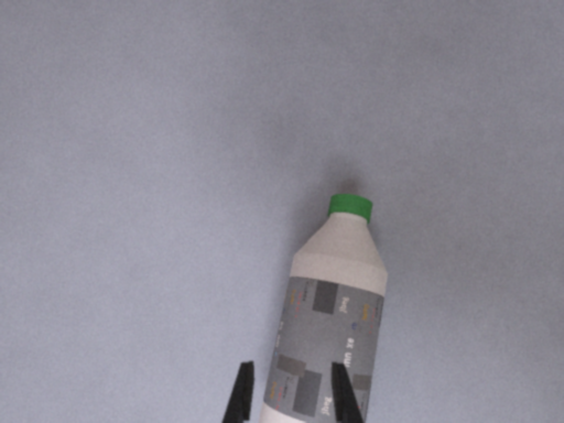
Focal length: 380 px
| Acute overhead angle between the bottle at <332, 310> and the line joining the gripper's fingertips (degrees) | 78 degrees |
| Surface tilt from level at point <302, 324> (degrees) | 32 degrees |
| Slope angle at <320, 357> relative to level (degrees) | 6 degrees |
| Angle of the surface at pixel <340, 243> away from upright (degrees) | 58 degrees |
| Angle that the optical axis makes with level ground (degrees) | 73 degrees |
